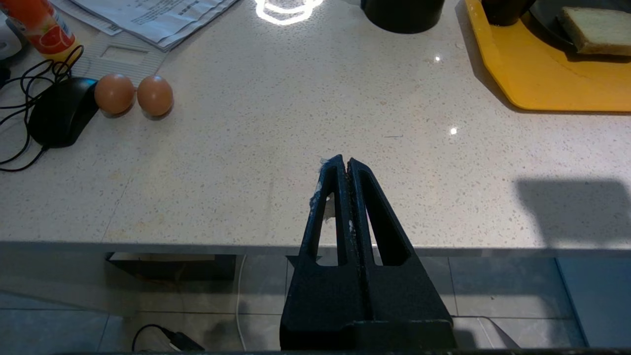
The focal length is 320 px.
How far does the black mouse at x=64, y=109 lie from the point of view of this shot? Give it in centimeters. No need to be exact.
43
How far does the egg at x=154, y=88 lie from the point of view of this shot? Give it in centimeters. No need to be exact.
42
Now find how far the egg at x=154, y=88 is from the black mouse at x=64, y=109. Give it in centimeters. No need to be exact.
13
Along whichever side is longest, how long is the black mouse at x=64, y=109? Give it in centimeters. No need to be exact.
11
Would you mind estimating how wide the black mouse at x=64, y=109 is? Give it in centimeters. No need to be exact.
7
